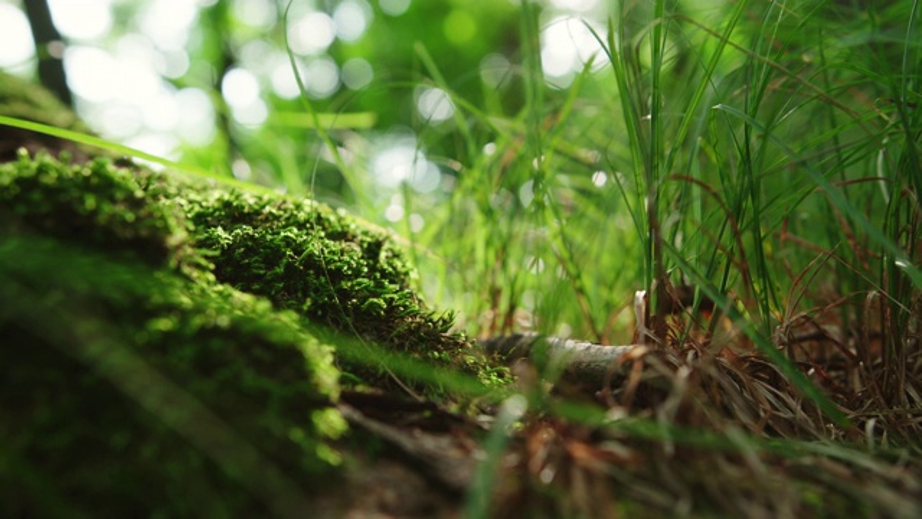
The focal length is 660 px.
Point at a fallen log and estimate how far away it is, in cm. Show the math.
Location: (566, 356)
Endpoints: (479, 343), (630, 366)
Size in pixels = √((630 - 479)² + (366 - 343)²) = 153 px
True size ≈ 7.0 cm
Distance from the camera = focal length · true size / size in pixels = 660 · 7.0 / 153 = 30.2 cm
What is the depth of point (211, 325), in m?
0.231
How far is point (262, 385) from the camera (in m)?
0.217
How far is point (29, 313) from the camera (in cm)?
20.7
